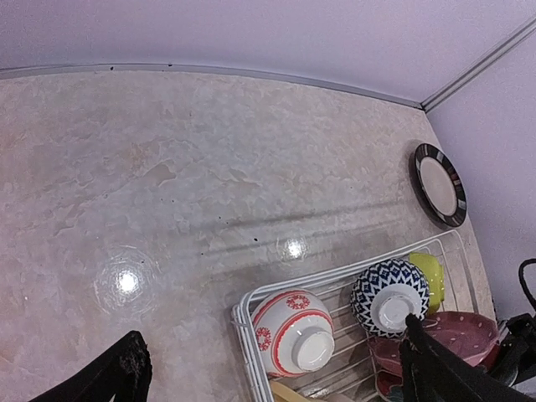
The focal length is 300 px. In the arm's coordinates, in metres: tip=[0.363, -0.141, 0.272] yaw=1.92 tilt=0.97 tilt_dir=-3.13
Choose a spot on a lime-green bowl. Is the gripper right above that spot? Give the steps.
Lime-green bowl: at (429, 276)
Going straight down, the gripper lands at: (174, 333)
Error right in the picture ≈ 0.336 m
Error up in the picture ≈ 0.062 m
Picture right, in the arm's axes = (cos(yaw), sin(yaw)) = (cos(1.92), sin(1.92)) = (-0.342, 0.940)
Picture up, in the arm's axes = (-sin(yaw), cos(yaw)) = (-0.940, -0.342)
Move = error right · picture right + error up · picture up = 0.336 · (-0.342, 0.940) + 0.062 · (-0.940, -0.342) = (-0.173, 0.295) m
Target = tip + move = (0.363, -0.141) + (-0.173, 0.295) = (0.190, 0.154) m
Length of the move = √((-0.173)² + 0.295²) = 0.342 m
Lined up (within 0.02 m)? 0.342 ≥ 0.02, so no
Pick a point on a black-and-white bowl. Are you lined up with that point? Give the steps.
Black-and-white bowl: at (389, 297)
Going straight down, the gripper lands at: (174, 333)
Error right in the picture ≈ 0.241 m
Error up in the picture ≈ 0.034 m
Picture right, in the arm's axes = (cos(yaw), sin(yaw)) = (cos(1.92), sin(1.92)) = (-0.342, 0.940)
Picture up, in the arm's axes = (-sin(yaw), cos(yaw)) = (-0.940, -0.342)
Move = error right · picture right + error up · picture up = 0.241 · (-0.342, 0.940) + 0.034 · (-0.940, -0.342) = (-0.114, 0.215) m
Target = tip + move = (0.363, -0.141) + (-0.114, 0.215) = (0.249, 0.074) m
Length of the move = √((-0.114)² + 0.215²) = 0.243 m
Lined up (within 0.02 m)? 0.243 ≥ 0.02, so no
